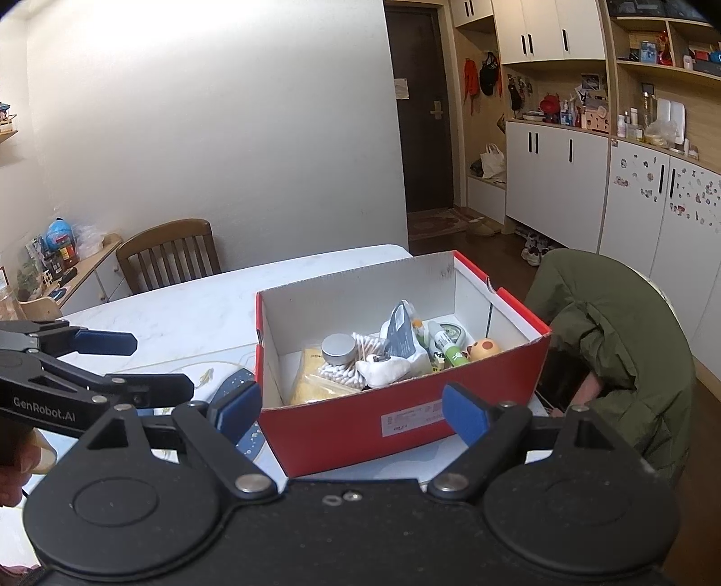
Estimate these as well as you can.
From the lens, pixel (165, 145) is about 1063 millimeters away.
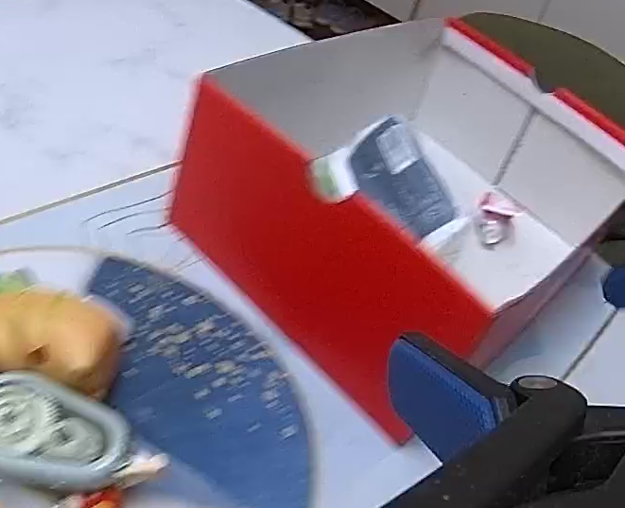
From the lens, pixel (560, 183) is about 538 millimeters away.
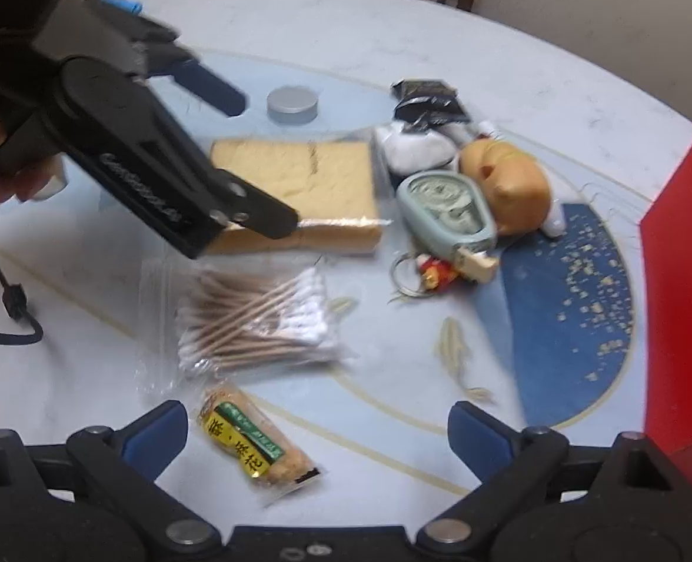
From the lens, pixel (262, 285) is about 204 millimeters away.
